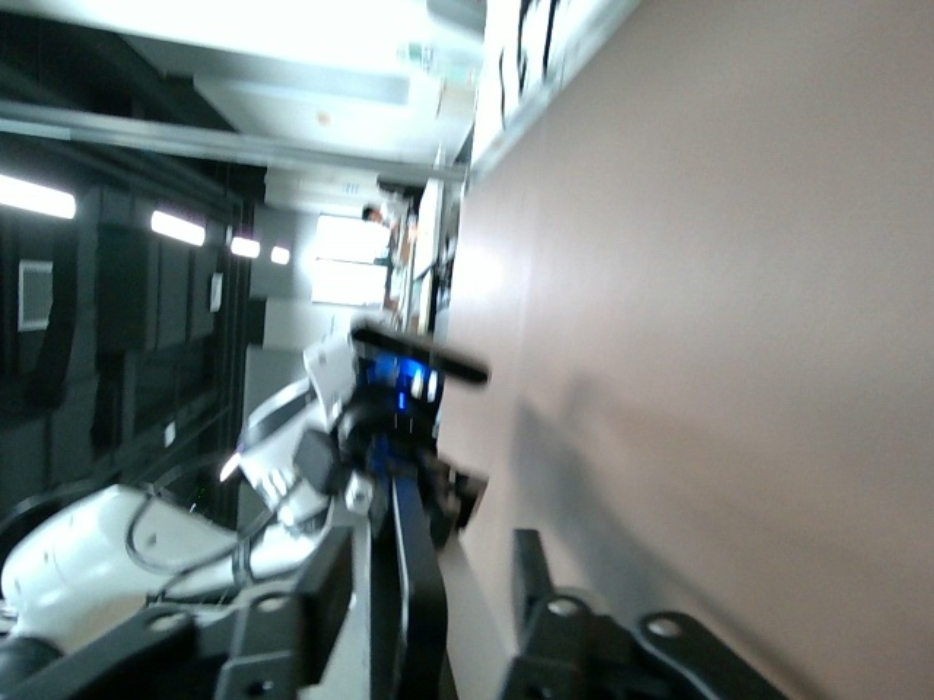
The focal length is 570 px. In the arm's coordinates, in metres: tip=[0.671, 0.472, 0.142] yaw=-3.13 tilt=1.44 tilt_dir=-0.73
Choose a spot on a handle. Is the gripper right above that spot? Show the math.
Handle: at (409, 562)
Where the gripper would land: (864, 569)
Offset right in the picture ≈ -0.014 m
Offset up in the picture ≈ 0.002 m
Picture right, in the arm's axes = (cos(yaw), sin(yaw)) = (cos(-3.13), sin(-3.13)) = (-1.000, -0.012)
Picture up, in the arm's axes = (-sin(yaw), cos(yaw)) = (0.012, -1.000)
Move = offset right · picture right + offset up · picture up = -0.014 · (-1.000, -0.012) + 0.002 · (0.012, -1.000) = (0.014, -0.002) m
Goal = tip + move = (0.671, 0.472) + (0.014, -0.002) = (0.685, 0.470) m
Distance to move = √(0.014² + (-0.002)²) = 0.014 m
Lined up (within 0.02 m)? 0.014 < 0.02, so yes
